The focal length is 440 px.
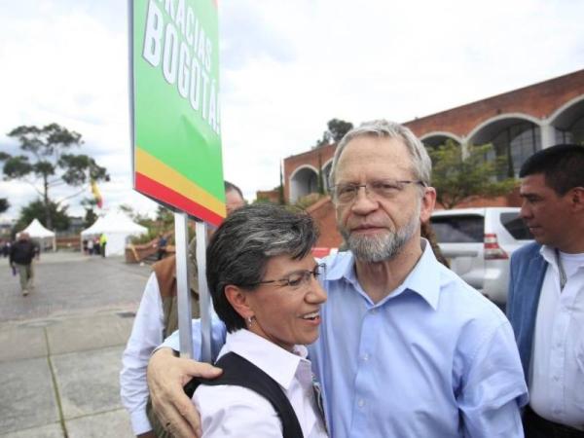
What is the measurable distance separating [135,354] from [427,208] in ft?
4.78

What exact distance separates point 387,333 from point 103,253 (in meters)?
32.5

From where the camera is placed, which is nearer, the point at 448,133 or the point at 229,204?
the point at 229,204

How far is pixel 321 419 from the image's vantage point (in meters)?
1.29

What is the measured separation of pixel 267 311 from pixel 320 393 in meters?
0.36

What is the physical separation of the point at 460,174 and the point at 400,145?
1670 centimetres

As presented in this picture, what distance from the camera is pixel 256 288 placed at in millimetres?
1216

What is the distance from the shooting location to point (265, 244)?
120cm

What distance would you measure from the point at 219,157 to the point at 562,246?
5.35ft

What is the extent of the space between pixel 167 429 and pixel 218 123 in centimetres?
98

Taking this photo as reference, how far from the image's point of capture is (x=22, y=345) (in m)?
6.37

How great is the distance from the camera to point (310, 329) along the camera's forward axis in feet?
4.08

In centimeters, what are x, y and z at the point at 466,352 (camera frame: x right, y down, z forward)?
(52, 40, 130)

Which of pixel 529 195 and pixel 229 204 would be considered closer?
pixel 529 195

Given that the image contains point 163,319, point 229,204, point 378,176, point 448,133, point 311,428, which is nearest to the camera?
point 311,428

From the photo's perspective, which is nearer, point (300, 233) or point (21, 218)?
point (300, 233)

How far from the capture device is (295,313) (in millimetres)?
1226

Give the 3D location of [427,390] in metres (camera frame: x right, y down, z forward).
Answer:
(0.41, 0.52, 1.31)

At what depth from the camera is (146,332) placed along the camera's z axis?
6.72ft

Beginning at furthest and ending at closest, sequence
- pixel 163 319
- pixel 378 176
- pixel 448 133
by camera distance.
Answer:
pixel 448 133 → pixel 163 319 → pixel 378 176

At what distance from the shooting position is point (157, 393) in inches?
46.6

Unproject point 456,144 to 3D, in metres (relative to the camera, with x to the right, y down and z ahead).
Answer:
(8.91, -4.02, 23.52)

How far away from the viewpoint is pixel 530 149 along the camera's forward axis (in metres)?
21.8
